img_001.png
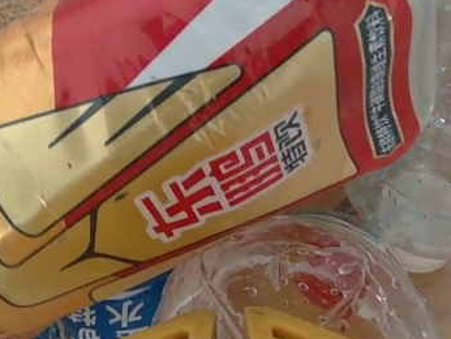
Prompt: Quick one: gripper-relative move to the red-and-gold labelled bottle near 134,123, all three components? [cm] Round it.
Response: left 1, up 4, back 1

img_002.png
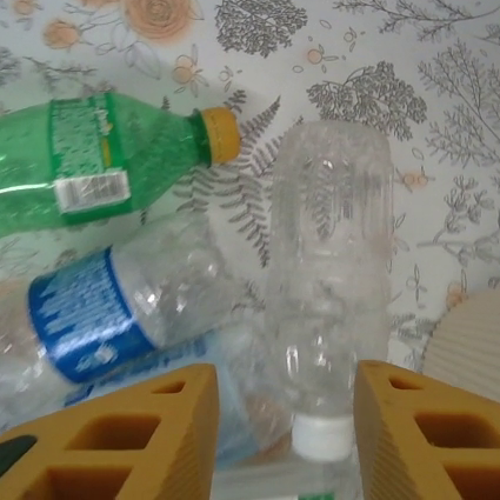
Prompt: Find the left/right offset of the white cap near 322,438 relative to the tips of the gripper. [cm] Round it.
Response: right 2

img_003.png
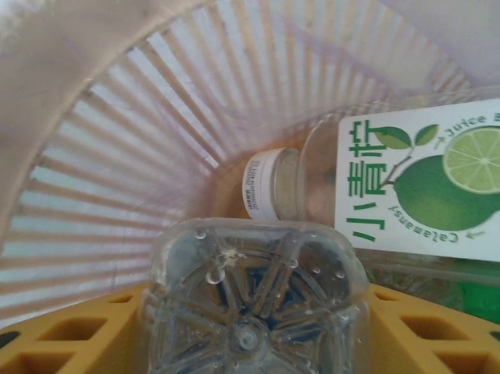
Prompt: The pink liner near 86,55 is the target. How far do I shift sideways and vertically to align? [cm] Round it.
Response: left 4, up 7

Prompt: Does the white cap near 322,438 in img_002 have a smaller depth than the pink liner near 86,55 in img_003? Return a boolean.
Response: False

